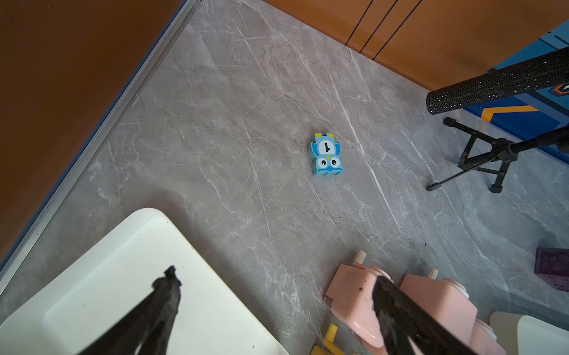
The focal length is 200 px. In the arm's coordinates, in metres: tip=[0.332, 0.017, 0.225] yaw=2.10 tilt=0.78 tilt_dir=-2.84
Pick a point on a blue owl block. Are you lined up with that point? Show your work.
Blue owl block: at (323, 147)
Where the gripper would land, going straight down: (247, 254)
Gap right in the image ≈ 0.121 m
Gap up in the image ≈ 0.161 m
Image right, in the arm's axes = (cos(yaw), sin(yaw)) = (cos(2.10), sin(2.10)) = (-0.505, 0.863)
Image up, in the arm's axes = (-sin(yaw), cos(yaw)) = (-0.863, -0.505)
Move = gap right * image right + gap up * image up = 0.121 * (-0.505, 0.863) + 0.161 * (-0.863, -0.505) = (-0.200, 0.023) m
Target = tip + move = (0.332, 0.017) + (-0.200, 0.023) = (0.132, 0.040) m
Length of the move = sqrt((-0.200)^2 + 0.023^2) = 0.201 m
Lined up (within 0.02 m)? 0.201 >= 0.02, so no
